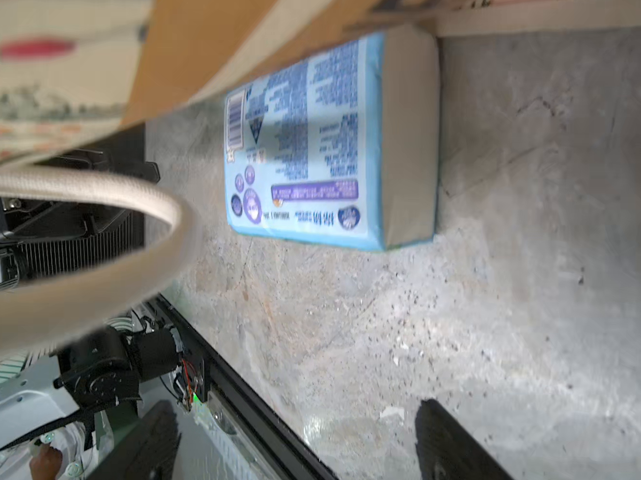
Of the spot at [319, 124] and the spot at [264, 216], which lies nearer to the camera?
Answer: The spot at [319, 124]
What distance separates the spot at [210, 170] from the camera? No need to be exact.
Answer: About 37 cm
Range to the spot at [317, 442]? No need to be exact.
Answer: About 28 cm
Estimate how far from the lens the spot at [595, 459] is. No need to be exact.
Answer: About 15 cm
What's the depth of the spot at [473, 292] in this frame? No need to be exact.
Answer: About 18 cm
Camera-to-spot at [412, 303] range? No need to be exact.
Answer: About 20 cm
